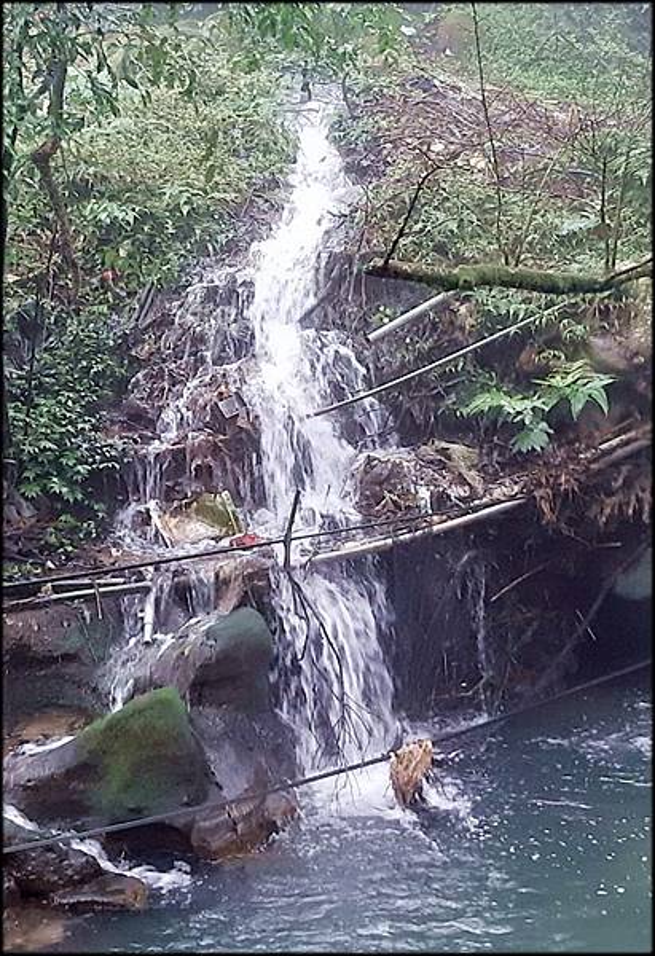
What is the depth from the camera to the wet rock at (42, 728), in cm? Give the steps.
Opposite edges: (3, 741), (91, 713)
True span across the line of sight ≈ 34.5 cm
Span in the image = √((91 − 3)² + (741 − 713)²) = 92 px
Focal length ≈ 1050 px
Distance = focal length × true span ÷ span in the image = 1050 × 34.5 ÷ 92 = 393.8 cm
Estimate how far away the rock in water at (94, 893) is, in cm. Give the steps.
Opposite edges: (52, 896), (148, 899)
True span across the line of sight ≈ 29.5 cm
Span in the image = √((148 − 52)² + (899 − 896)²) = 96 px
Distance = focal length × true span ÷ span in the image = 1050 × 29.5 ÷ 96 = 322.7 cm
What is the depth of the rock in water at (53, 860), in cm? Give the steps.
Opposite edges: (3, 832), (102, 872)
True span across the line of sight ≈ 33.3 cm
Span in the image = √((102 − 3)² + (872 − 832)²) = 107 px
Distance = focal length × true span ÷ span in the image = 1050 × 33.3 ÷ 107 = 326.8 cm
